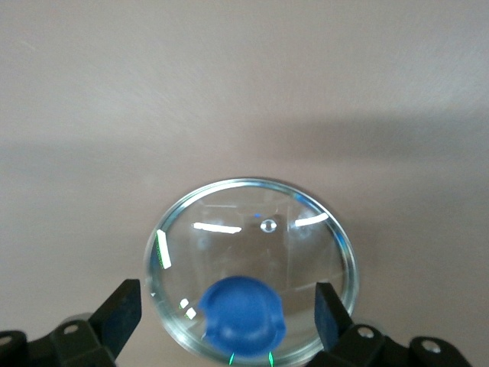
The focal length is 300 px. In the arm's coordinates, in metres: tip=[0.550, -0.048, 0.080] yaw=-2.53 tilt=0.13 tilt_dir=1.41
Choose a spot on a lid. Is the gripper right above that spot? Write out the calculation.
Lid: pixel (238, 254)
Where the gripper would land: (233, 279)
Error right in the picture ~ -0.004 m
Error up in the picture ~ -0.007 m, after correcting for the viewing angle (in raw pixels, the point is above the landing spot)
Picture right, in the arm's axes = (cos(yaw), sin(yaw)) = (cos(-2.53), sin(-2.53)) = (-0.819, -0.574)
Picture up, in the arm's axes = (-sin(yaw), cos(yaw)) = (0.574, -0.819)
Move = error right * picture right + error up * picture up = -0.004 * (-0.819, -0.574) + (-0.007) * (0.574, -0.819) = (-0.001, 0.008) m
New position = tip + move = (0.550, -0.048) + (-0.001, 0.008) = (0.549, -0.040) m
Length of the move = sqrt((-0.001)**2 + 0.008**2) = 0.008 m
Lined up (within 0.02 m)? 0.008 < 0.02, so yes
